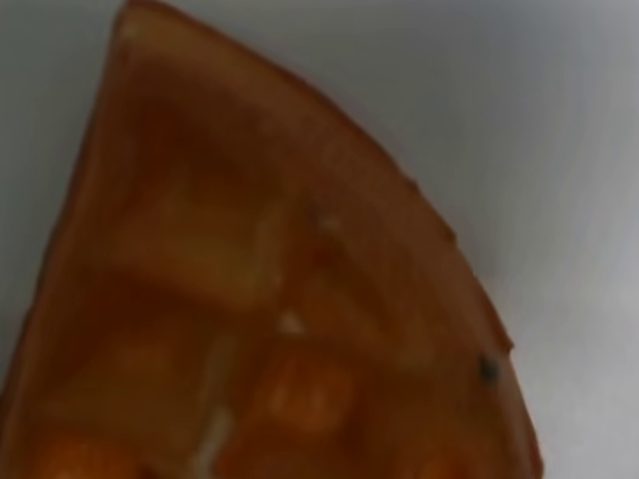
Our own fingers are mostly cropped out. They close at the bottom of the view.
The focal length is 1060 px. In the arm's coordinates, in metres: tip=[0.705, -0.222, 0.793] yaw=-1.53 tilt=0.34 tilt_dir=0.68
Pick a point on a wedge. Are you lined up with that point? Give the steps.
Wedge: at (264, 385)
Going straight down, the gripper lands at: (230, 430)
Error right in the picture ~ 0.003 m
Error up in the picture ~ 0.006 m
Picture right, in the arm's axes = (cos(yaw), sin(yaw)) = (cos(-1.53), sin(-1.53)) = (0.041, -0.999)
Picture up, in the arm's axes = (-sin(yaw), cos(yaw)) = (0.999, 0.041)
Move = error right * picture right + error up * picture up = 0.003 * (0.041, -0.999) + 0.006 * (0.999, 0.041) = (0.006, -0.003) m
Goal = tip + move = (0.705, -0.222) + (0.006, -0.003) = (0.711, -0.225) m
Distance to move = sqrt(0.006**2 + (-0.003)**2) = 0.007 m
Lined up (within 0.02 m)? 0.007 < 0.02, so yes
